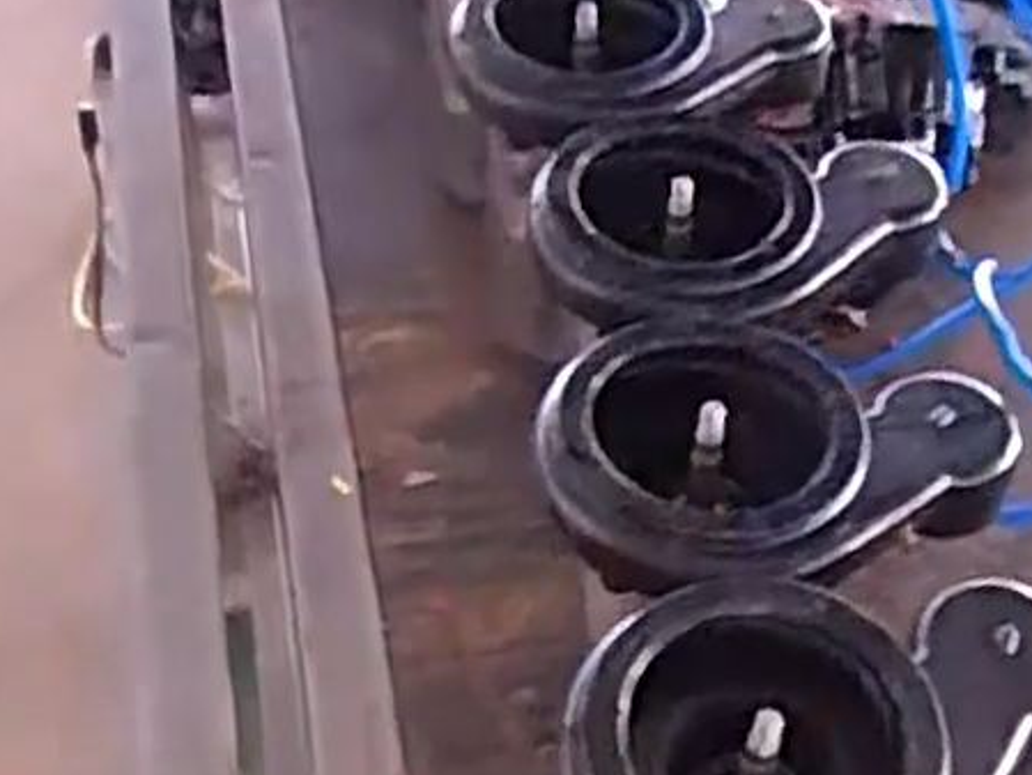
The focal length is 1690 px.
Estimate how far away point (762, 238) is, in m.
0.666
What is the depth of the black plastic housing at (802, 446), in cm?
61.9
